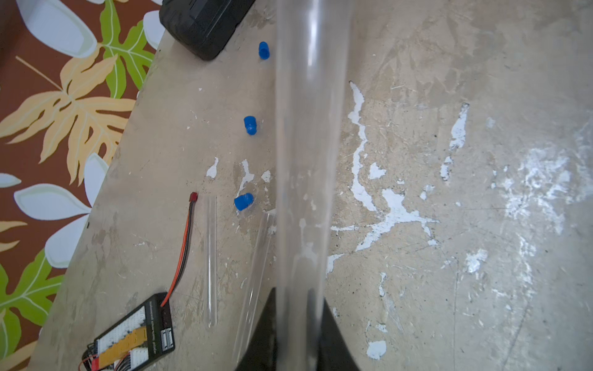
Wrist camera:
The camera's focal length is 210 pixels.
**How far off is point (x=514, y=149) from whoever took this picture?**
about 163 millimeters

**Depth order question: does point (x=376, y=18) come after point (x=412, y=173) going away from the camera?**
yes

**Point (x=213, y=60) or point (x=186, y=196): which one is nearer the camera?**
point (x=186, y=196)

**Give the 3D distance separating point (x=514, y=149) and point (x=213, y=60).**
about 431 millimeters

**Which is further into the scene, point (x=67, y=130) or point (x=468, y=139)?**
point (x=67, y=130)

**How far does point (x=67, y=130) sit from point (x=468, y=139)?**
about 643 millimeters

